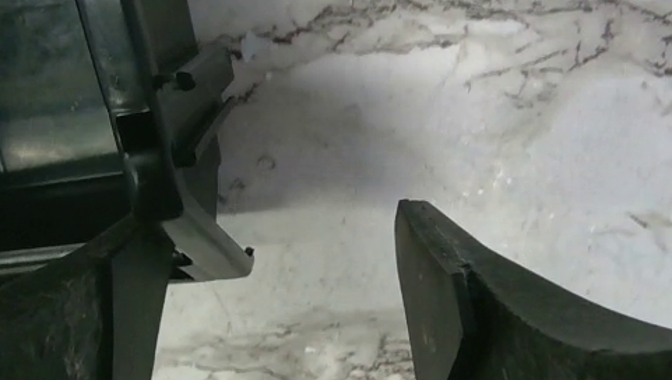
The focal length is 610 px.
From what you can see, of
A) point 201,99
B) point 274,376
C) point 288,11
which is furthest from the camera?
point 274,376

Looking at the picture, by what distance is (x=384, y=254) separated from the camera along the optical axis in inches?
7.96

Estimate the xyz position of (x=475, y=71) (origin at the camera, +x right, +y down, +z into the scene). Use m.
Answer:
(0.042, -0.035, 0.180)

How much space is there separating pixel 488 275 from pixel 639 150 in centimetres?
11.9

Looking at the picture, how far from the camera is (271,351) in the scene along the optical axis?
8.50 inches

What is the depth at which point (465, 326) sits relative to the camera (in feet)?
0.296

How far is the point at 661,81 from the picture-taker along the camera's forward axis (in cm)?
18.1

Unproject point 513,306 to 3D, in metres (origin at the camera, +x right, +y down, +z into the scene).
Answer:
(0.023, 0.015, 0.082)

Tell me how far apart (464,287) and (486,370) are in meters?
0.014

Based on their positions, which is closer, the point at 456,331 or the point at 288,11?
the point at 456,331

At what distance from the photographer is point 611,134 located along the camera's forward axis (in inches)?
7.36

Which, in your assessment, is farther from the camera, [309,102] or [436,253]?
[309,102]

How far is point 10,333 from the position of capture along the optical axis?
7.1 centimetres

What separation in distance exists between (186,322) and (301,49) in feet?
0.337

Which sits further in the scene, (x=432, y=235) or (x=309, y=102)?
(x=309, y=102)

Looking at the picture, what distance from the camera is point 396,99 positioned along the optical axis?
0.184m

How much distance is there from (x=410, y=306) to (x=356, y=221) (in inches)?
2.50

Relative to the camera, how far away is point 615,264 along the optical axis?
0.663 feet

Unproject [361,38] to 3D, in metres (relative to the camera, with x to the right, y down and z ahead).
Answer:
(0.007, -0.045, 0.177)

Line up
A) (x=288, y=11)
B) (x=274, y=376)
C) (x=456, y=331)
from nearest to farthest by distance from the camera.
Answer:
1. (x=456, y=331)
2. (x=288, y=11)
3. (x=274, y=376)

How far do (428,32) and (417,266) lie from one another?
8.1cm

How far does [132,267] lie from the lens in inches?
4.40
